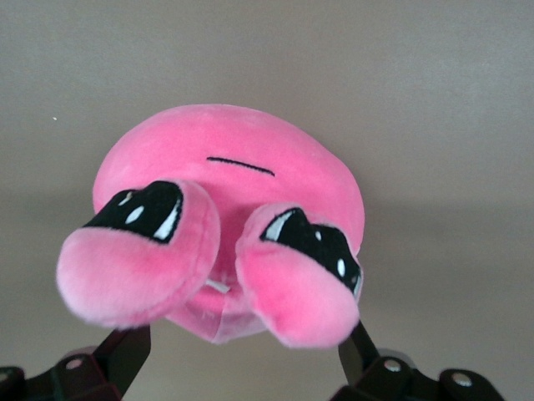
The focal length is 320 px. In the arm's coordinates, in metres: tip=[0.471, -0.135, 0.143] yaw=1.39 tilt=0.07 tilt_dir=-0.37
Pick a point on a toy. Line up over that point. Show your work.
Toy: pixel (225, 231)
Where the gripper would land: (247, 319)
Error right in the picture ≈ -0.007 m
Error up in the picture ≈ 0.050 m
Picture right, in the arm's axes = (cos(yaw), sin(yaw)) = (cos(1.39), sin(1.39)) = (0.180, 0.984)
Picture up, in the arm's axes = (-sin(yaw), cos(yaw)) = (-0.984, 0.180)
Move = error right * picture right + error up * picture up = -0.007 * (0.180, 0.984) + 0.050 * (-0.984, 0.180) = (-0.050, 0.002) m
New position = tip + move = (0.471, -0.135) + (-0.050, 0.002) = (0.421, -0.133) m
Distance to move = sqrt((-0.050)^2 + 0.002^2) = 0.050 m
Lined up before moving (within 0.02 m)? 0.050 >= 0.02, so no
